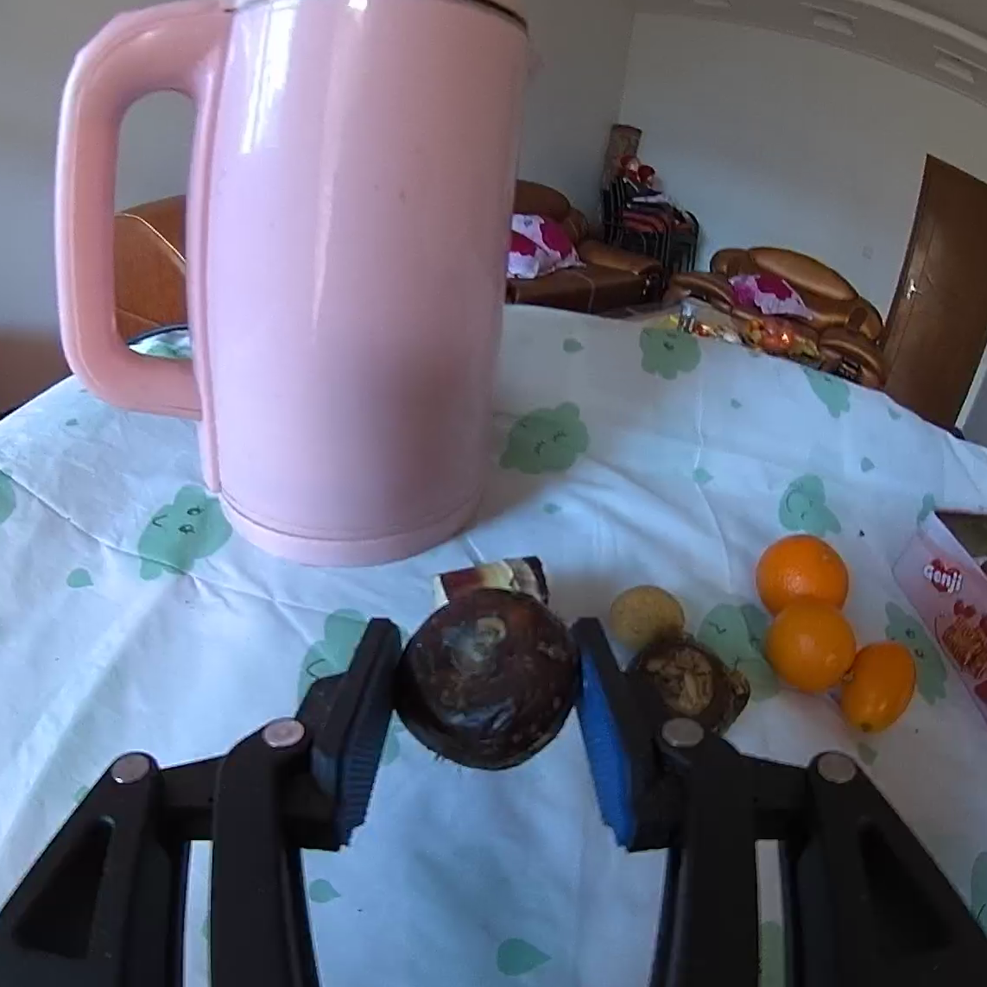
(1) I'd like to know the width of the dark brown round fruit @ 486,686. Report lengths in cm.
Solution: Around 3.6 cm
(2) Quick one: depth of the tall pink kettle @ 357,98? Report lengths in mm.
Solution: Around 125 mm
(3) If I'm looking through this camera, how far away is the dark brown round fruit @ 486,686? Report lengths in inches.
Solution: Around 3.9 in
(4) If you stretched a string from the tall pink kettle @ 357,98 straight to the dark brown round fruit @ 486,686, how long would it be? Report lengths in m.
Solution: Around 0.168 m
